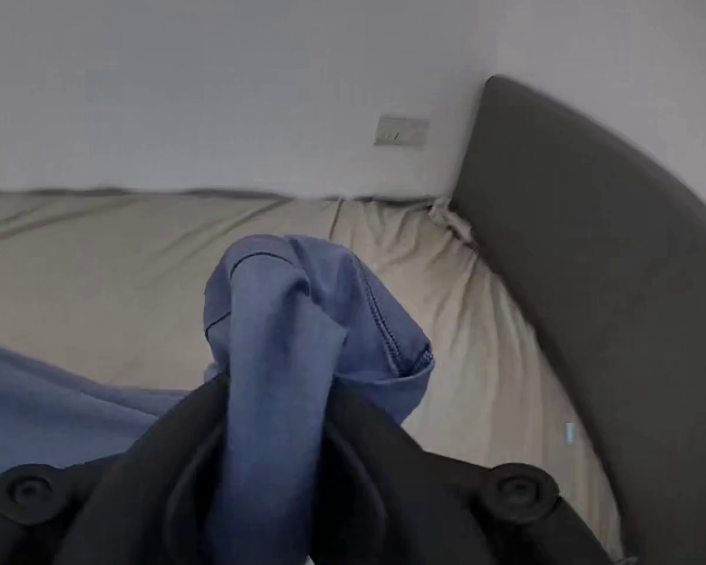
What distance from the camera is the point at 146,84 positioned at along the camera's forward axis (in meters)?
0.674

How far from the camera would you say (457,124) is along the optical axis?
39.88 inches

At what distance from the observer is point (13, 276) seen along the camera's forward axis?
54.1 centimetres

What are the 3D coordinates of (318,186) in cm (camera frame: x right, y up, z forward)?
(-10.9, 31.4, 106.3)

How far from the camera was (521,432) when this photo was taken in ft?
2.001

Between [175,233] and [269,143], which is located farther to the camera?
[269,143]

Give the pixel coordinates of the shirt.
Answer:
(281, 348)

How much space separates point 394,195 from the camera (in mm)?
1158

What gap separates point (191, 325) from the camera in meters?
0.632

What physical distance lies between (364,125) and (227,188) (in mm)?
483

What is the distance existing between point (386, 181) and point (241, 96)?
1.828 feet

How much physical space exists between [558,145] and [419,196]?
1.861 feet

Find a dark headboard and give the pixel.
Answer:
(623, 318)

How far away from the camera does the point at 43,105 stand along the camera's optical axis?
58.9 cm

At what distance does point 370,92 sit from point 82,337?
0.981 m

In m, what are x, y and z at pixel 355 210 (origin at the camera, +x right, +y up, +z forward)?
(0.013, 0.228, 1.061)

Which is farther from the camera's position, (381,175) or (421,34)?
(381,175)

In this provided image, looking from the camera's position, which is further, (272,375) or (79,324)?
(79,324)

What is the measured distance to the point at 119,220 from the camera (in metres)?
0.784
